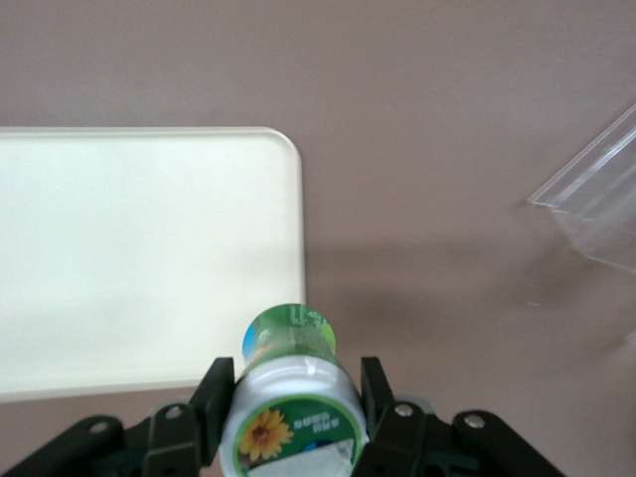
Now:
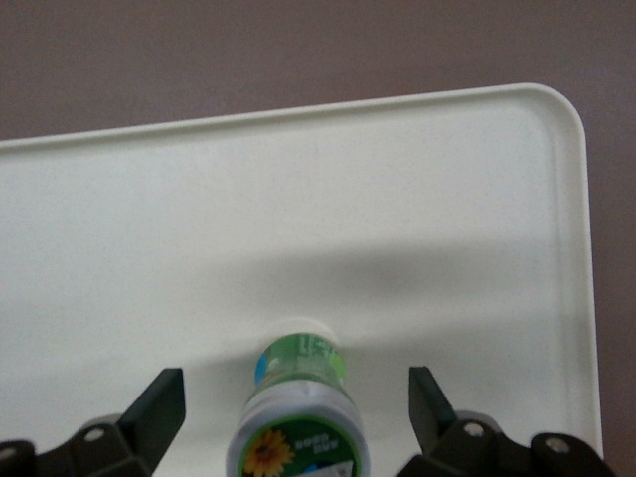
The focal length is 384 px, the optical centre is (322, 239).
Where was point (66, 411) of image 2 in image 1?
out of view
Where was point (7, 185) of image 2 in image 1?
out of view
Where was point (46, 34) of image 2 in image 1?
out of view
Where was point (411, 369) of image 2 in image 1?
on the gripper
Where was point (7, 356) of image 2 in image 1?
out of view
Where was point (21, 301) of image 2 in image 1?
out of view
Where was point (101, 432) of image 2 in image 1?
on the gripper
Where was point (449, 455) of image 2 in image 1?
on the gripper
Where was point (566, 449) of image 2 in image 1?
on the gripper
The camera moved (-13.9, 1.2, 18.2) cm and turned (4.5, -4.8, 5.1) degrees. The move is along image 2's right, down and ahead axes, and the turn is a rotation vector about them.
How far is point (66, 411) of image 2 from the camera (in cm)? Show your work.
Match in image 1: out of view, so can't triangulate
Estimated depth: about 22.1 cm
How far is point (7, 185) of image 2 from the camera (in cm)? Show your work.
Match in image 1: out of view, so can't triangulate
Estimated depth: about 20.9 cm
